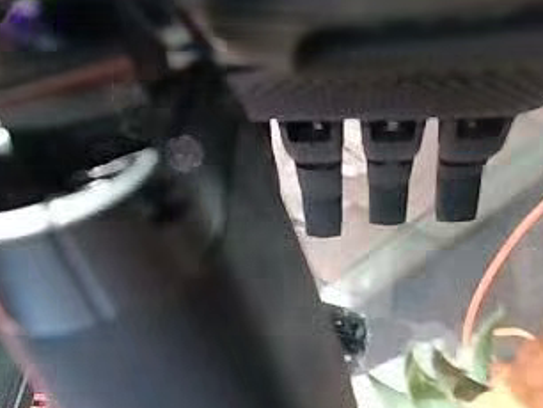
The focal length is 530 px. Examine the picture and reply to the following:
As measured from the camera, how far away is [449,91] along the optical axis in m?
0.075

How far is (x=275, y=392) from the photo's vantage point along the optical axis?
0.220ft

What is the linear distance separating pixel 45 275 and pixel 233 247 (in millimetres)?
19

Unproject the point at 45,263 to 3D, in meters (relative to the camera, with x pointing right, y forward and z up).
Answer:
(-0.021, 0.054, -0.006)

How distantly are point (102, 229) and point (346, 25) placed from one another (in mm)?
30

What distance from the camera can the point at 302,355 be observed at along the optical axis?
0.071 metres

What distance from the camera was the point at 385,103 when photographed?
0.083 metres

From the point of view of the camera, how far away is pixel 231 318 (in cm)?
6.1

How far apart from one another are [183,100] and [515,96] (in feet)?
0.148

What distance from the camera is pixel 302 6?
0.052 meters

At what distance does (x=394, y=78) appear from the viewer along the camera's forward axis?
0.070 m

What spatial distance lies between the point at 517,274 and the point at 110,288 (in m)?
0.354

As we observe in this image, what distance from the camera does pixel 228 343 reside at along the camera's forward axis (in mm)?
62

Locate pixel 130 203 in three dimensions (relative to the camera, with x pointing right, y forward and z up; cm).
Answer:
(-1.3, 5.3, 0.0)

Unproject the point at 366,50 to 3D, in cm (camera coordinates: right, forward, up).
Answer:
(1.0, 5.6, 1.6)

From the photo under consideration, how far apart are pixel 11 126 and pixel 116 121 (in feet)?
0.035

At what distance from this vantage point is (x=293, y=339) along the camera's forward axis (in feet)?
0.227
